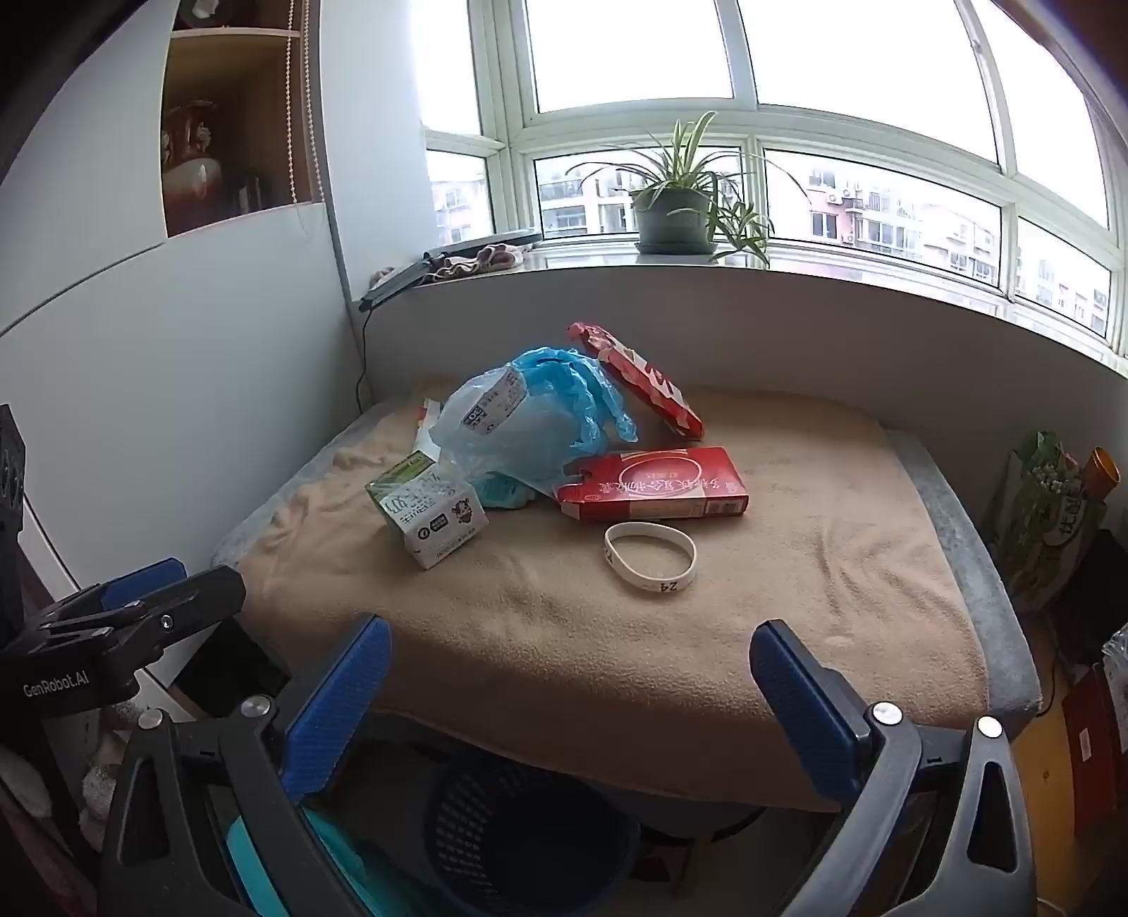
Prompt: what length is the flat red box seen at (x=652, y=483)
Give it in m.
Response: 0.15 meters.

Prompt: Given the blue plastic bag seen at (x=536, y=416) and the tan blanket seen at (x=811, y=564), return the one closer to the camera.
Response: The tan blanket.

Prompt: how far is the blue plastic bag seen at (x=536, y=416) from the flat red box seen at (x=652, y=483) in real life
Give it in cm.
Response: 11 centimeters.

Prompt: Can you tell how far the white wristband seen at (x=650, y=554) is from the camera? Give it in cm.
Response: 31 centimeters.

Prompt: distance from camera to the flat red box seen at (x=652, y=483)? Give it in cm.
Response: 34 centimeters.

